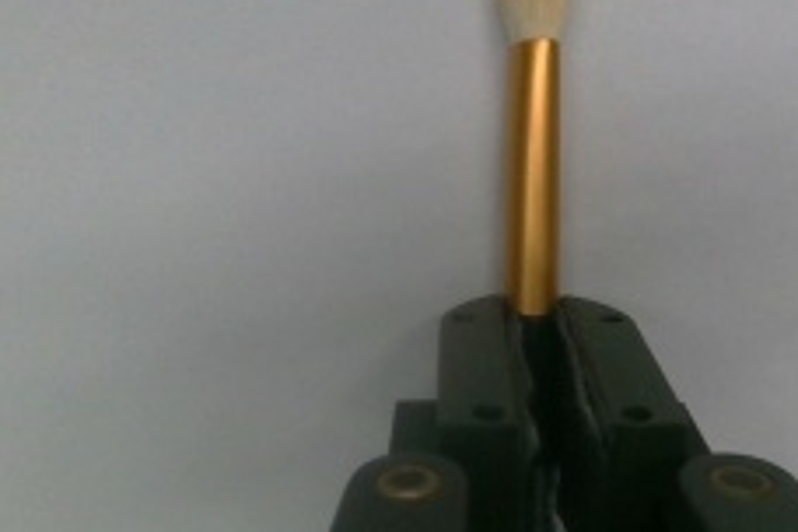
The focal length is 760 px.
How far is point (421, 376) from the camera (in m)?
0.107
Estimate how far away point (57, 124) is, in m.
0.100
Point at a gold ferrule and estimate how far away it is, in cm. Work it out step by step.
Location: (533, 54)
Edges: (533, 40), (533, 313)
Size in pixels = 313 - 40 = 273 px
True size ≈ 3.6 cm
Distance from the camera = focal length * true size / size in pixels = 760 * 3.6 / 273 = 10.0 cm
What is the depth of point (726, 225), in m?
0.107
